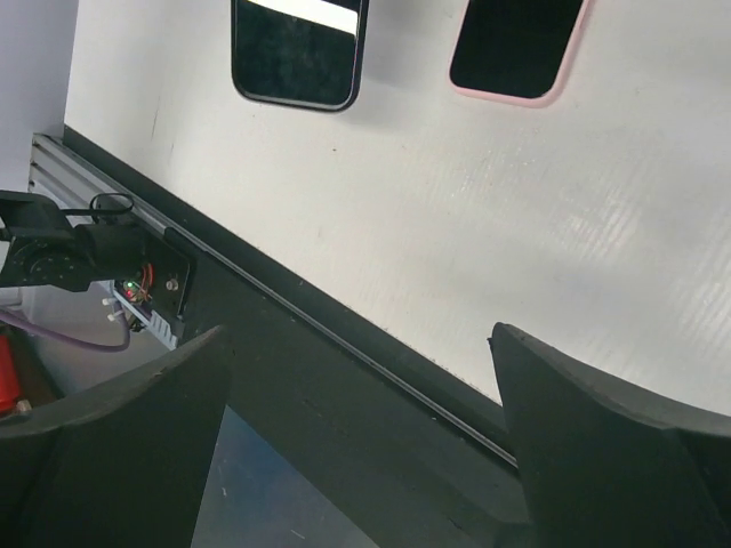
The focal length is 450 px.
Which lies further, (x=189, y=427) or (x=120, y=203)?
(x=120, y=203)

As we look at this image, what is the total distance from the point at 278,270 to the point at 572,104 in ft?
0.876

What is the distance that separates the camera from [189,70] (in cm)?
45.0

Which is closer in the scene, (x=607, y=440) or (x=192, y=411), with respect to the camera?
(x=607, y=440)

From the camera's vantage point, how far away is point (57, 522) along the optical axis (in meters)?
0.066

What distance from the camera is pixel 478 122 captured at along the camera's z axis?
295 mm

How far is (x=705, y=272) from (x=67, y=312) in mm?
747

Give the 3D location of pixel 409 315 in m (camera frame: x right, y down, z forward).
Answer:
(0.032, 0.027, 0.336)

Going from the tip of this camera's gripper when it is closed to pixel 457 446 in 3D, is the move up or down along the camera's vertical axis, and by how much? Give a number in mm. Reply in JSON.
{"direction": "down", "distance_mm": 103}

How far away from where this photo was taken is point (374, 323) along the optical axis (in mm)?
354

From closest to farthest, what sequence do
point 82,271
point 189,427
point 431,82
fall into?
point 189,427
point 431,82
point 82,271

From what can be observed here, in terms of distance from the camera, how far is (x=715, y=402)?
0.239 meters

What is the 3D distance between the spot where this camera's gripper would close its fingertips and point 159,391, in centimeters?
7.0

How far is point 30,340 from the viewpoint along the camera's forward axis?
71.7 centimetres

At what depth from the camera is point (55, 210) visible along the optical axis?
0.424 meters

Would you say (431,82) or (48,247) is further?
(48,247)

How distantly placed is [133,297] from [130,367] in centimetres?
9.1

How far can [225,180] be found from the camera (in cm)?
43.5

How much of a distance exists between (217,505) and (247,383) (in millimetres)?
157

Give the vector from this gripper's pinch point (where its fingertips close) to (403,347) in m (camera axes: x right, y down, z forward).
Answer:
(0.030, 0.034, 0.193)

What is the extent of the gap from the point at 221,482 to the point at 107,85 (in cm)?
48.6

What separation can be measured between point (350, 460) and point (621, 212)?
0.276 metres

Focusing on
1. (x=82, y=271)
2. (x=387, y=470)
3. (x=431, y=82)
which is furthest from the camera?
(x=82, y=271)

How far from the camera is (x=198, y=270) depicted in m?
0.465

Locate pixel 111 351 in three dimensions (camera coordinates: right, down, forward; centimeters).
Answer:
(-32.9, 9.1, 56.9)

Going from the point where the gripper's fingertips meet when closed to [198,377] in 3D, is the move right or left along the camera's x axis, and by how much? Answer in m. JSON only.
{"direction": "left", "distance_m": 0.043}

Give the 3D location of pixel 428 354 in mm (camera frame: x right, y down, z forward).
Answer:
(46, 55, 330)
